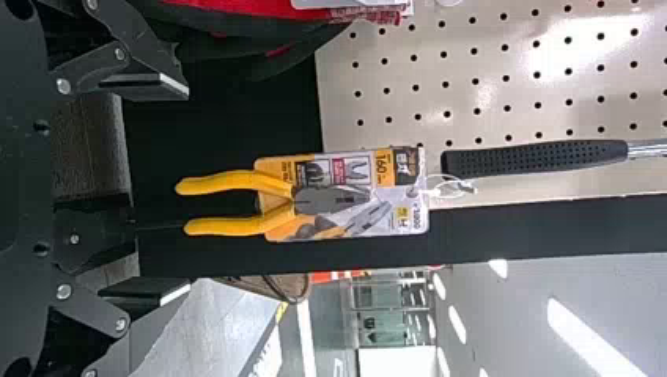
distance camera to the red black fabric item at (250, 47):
258 millimetres.
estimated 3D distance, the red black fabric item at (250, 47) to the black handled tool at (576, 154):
262 millimetres.
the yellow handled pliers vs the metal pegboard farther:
The metal pegboard.
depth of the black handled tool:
260 millimetres.
